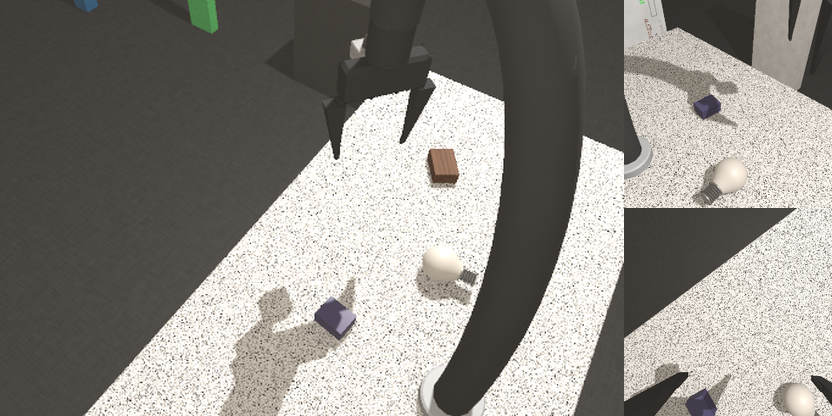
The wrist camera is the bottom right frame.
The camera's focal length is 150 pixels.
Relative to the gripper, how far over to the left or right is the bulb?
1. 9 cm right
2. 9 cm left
1. 9 cm right
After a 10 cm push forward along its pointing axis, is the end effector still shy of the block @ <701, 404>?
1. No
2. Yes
2. Yes
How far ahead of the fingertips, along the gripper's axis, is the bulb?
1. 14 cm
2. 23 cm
1. 14 cm
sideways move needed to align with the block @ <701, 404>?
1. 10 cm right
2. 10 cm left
2. 10 cm left
